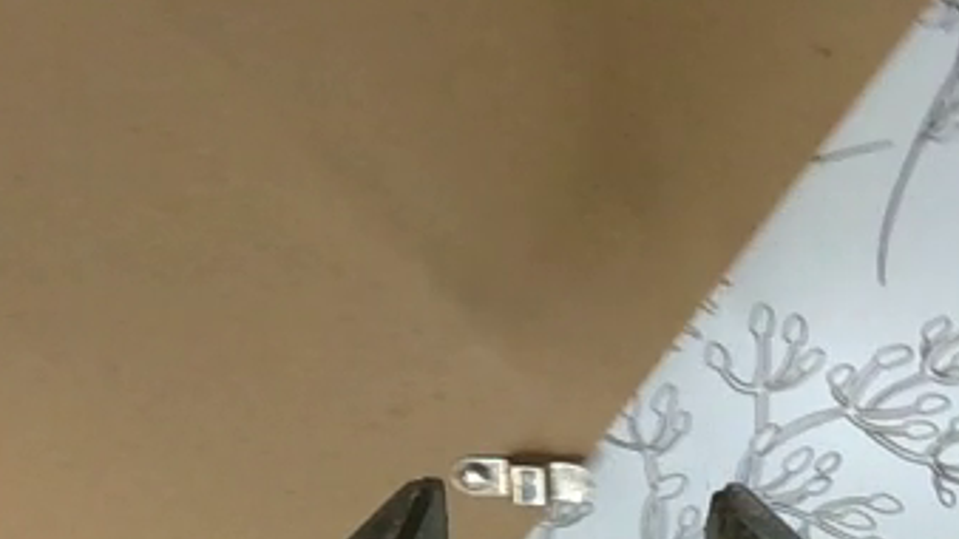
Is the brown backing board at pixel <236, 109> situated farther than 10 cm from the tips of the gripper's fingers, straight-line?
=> no
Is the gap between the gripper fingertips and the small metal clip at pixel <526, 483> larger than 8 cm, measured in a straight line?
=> no
